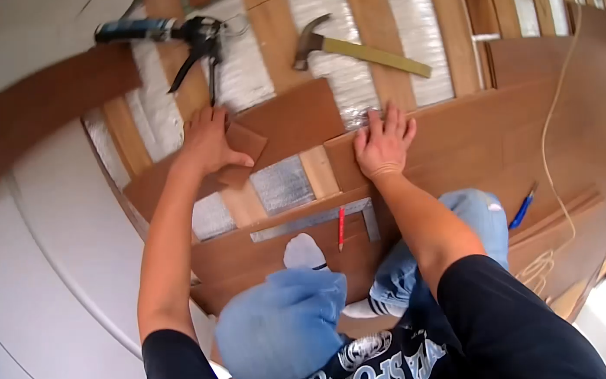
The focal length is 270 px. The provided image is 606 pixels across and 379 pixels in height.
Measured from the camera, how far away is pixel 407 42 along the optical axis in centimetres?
48.6

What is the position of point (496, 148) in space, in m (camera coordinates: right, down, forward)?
(0.515, -0.114, 0.578)

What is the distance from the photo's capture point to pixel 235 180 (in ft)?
1.86

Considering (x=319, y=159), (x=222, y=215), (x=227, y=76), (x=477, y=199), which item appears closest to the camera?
(x=477, y=199)

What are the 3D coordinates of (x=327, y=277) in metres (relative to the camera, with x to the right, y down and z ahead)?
(0.051, 0.203, 0.597)

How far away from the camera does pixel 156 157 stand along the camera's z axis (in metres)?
0.57

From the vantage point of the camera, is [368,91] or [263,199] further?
[263,199]

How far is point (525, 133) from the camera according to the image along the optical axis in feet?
1.88

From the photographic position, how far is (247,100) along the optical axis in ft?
1.74

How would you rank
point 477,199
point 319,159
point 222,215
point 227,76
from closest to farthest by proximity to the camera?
point 477,199
point 227,76
point 319,159
point 222,215

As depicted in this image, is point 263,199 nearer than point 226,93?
No

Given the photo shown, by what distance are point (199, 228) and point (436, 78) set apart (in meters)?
0.69

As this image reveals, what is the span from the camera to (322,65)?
50.8 cm

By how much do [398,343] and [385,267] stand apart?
410mm

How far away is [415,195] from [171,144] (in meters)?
0.52

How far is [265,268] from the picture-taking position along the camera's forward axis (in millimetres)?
684

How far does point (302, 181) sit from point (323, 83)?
0.23 metres

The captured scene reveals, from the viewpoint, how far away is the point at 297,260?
641mm

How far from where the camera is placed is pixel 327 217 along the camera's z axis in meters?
0.62

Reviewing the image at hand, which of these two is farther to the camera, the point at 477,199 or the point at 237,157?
the point at 237,157

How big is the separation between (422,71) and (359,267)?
1.726 feet

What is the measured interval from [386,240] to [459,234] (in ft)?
1.32

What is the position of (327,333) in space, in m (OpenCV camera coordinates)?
(0.027, 0.198, 0.333)
